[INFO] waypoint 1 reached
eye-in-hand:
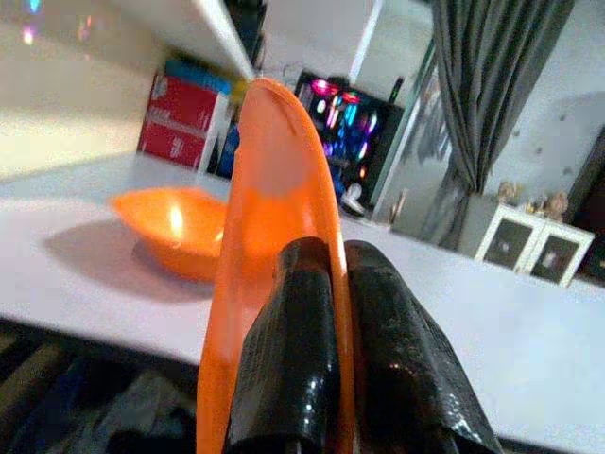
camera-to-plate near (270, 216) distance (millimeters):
166
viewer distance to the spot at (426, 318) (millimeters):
68
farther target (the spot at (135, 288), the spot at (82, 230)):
spot at (82, 230)
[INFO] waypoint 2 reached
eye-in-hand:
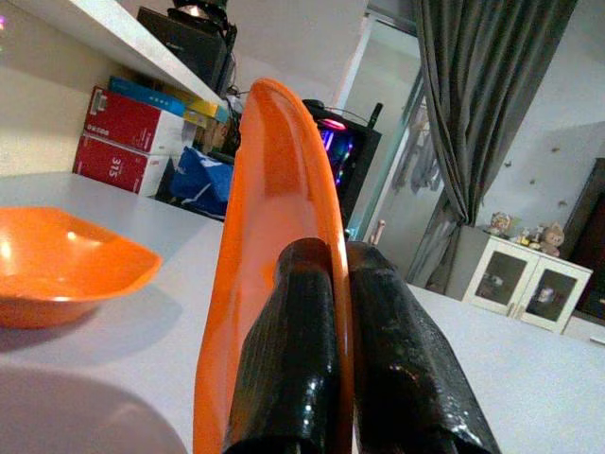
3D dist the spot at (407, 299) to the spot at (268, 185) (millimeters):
123
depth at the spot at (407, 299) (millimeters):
70
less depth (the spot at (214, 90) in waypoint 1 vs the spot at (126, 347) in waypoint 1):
spot at (126, 347) in waypoint 1
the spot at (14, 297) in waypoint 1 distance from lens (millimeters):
290
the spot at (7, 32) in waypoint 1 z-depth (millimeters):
423
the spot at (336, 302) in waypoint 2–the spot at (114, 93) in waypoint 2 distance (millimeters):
945
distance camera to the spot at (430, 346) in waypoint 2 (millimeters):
62
